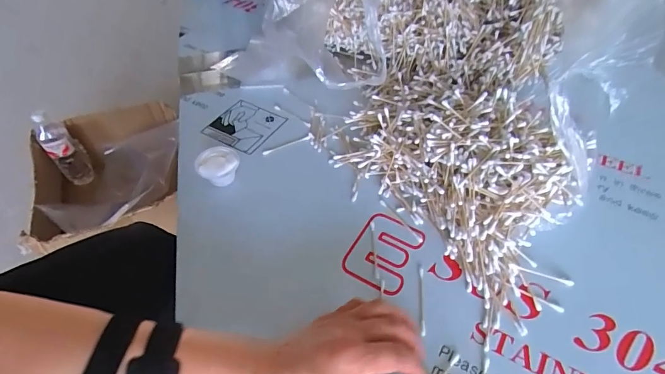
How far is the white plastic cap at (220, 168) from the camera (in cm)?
50.7
